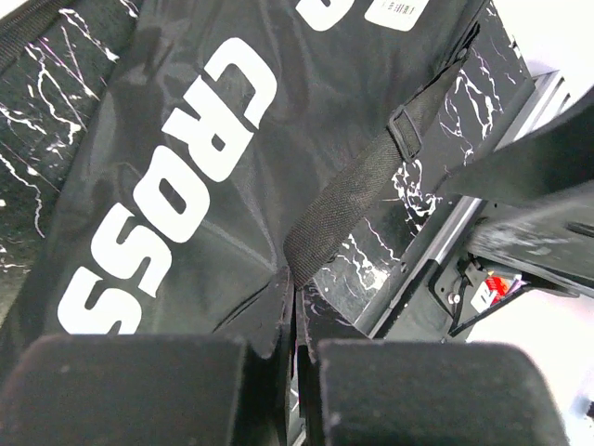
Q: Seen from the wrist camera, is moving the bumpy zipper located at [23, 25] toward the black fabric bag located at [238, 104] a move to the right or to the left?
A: Right
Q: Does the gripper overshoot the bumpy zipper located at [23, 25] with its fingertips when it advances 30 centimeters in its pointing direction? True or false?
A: True
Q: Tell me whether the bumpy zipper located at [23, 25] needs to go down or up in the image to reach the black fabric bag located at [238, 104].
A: Down
